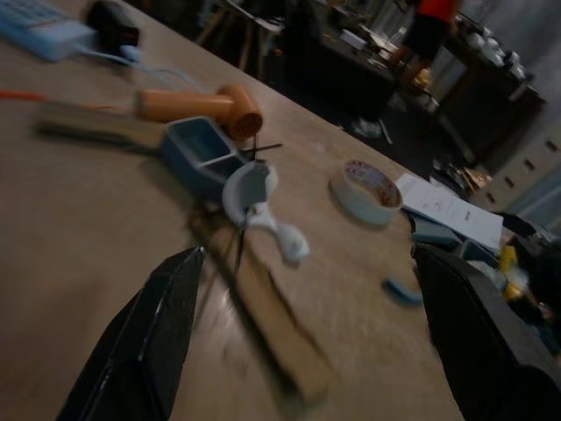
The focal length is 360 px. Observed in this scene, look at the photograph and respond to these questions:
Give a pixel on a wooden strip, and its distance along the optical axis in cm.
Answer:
(264, 316), 27.9 cm

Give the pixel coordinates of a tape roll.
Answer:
[365,189]

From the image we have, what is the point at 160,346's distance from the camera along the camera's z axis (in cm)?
7.3

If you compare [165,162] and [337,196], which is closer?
[165,162]

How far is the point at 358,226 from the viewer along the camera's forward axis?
0.430 m

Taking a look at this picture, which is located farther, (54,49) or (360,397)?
(54,49)

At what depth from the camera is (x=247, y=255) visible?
1.032 feet

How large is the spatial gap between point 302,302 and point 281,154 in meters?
0.225

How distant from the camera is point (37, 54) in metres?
0.418

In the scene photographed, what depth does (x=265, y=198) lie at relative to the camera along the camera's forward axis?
13.30 inches

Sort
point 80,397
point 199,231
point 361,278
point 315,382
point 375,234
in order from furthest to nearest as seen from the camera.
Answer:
point 375,234, point 361,278, point 199,231, point 315,382, point 80,397

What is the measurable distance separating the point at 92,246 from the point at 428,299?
0.817 feet

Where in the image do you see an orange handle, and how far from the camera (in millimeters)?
(198, 105), 420 millimeters

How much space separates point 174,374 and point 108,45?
0.494 m

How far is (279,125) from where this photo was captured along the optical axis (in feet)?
1.751

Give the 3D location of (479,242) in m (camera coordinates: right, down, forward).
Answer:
(0.261, 0.048, 0.468)

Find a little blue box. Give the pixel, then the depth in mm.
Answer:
(200, 154), 376 mm

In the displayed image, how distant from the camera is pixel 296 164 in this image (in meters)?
0.473

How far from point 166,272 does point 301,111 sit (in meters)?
0.548

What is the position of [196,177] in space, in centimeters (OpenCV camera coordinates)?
(-8.0, -2.7, 33.9)

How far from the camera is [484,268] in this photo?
0.382m
